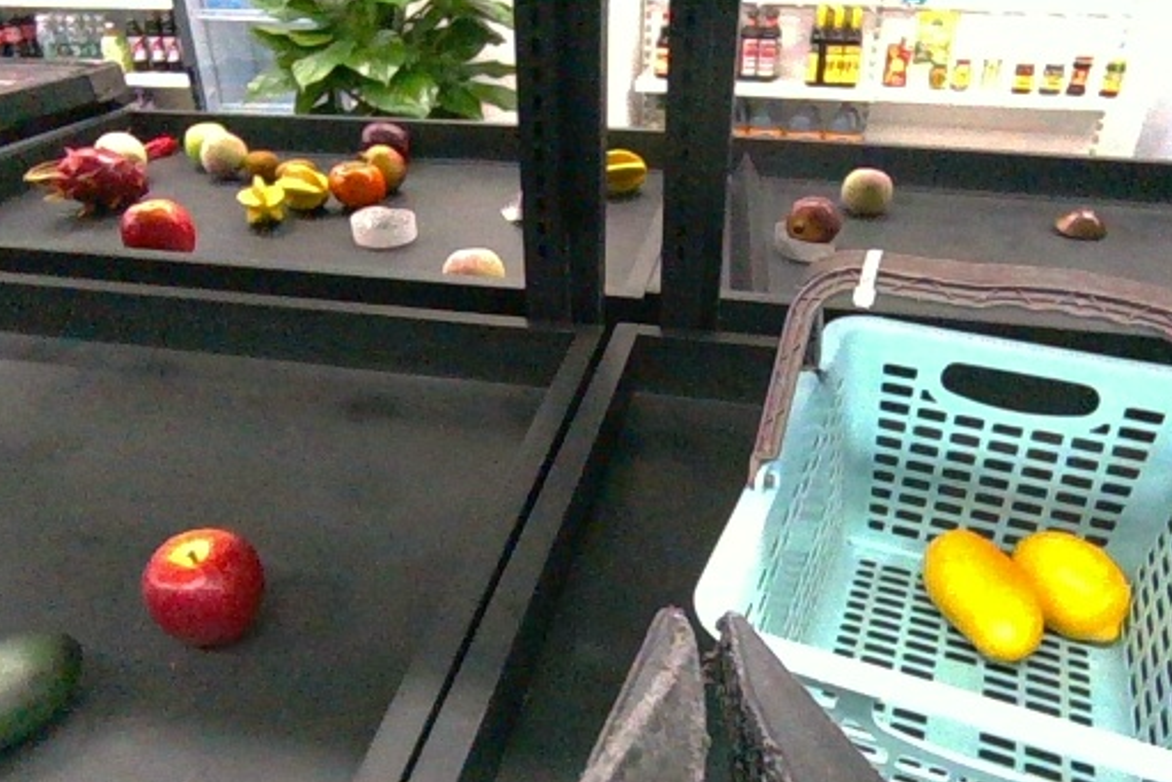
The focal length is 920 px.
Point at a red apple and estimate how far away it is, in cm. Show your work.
Location: (202, 585)
Edge pixels: (141, 588), (264, 588)
Size in the image = 264 - 141 = 123 px
Physical size: about 8.1 cm
Distance = focal length * physical size / size in the image = 920 * 8.1 / 123 = 60.6 cm
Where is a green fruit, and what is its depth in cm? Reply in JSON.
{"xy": [5, 700], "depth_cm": 56.2}
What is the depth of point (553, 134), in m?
0.87
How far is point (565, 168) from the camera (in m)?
0.88
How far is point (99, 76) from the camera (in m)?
1.72
